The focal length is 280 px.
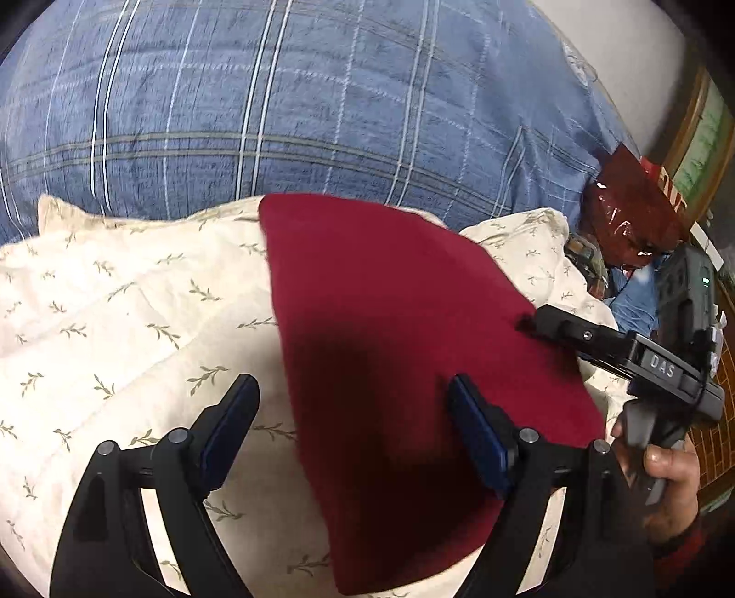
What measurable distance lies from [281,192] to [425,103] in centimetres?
17.8

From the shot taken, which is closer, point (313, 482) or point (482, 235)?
point (313, 482)

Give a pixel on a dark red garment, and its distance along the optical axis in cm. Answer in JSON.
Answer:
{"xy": [404, 341], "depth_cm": 13.8}

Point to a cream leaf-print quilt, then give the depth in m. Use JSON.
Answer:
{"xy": [115, 295], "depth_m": 0.150}

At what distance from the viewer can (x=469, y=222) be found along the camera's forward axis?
0.333 metres

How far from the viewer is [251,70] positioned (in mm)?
172

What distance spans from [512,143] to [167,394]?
432 millimetres

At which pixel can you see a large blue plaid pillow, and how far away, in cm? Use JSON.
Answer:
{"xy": [285, 106], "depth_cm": 20.0}

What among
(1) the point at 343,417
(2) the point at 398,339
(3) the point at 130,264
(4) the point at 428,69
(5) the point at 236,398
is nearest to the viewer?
(5) the point at 236,398

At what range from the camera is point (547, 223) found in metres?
0.367

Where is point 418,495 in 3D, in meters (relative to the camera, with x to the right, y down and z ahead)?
(0.026, 0.079, 0.093)

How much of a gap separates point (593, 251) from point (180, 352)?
649 millimetres

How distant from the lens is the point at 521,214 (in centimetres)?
34.5

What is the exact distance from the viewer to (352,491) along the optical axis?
97 millimetres

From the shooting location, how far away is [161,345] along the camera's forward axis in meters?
0.140

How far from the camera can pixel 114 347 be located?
0.422 feet

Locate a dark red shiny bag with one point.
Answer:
(634,212)

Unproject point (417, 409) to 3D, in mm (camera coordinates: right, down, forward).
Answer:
(28, 48, 117)

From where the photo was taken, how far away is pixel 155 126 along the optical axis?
0.527 ft

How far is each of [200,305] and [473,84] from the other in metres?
0.355
